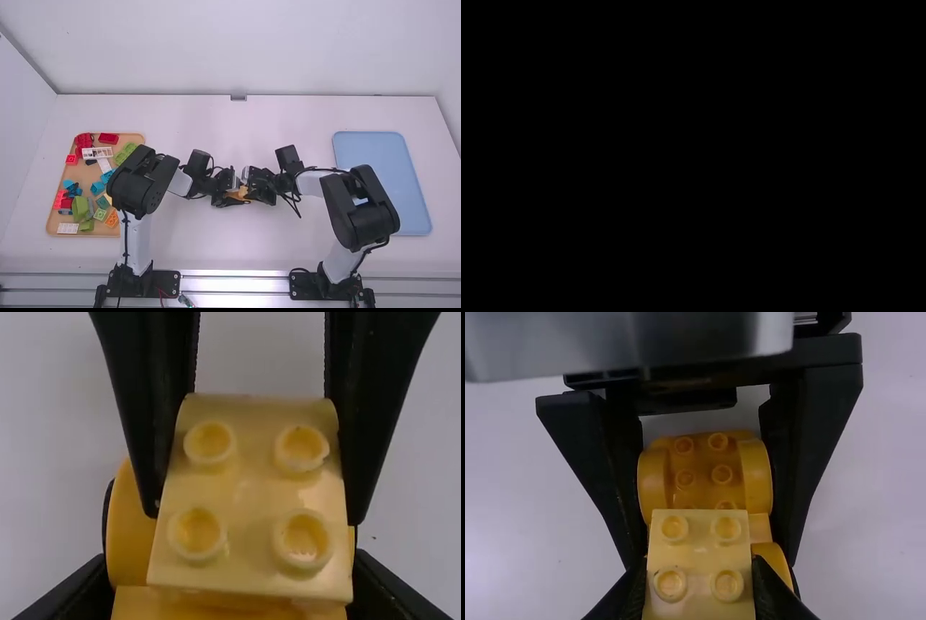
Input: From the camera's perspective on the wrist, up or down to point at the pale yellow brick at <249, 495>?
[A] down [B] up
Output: B
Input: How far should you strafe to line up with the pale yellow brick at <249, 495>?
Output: Right by 3 mm
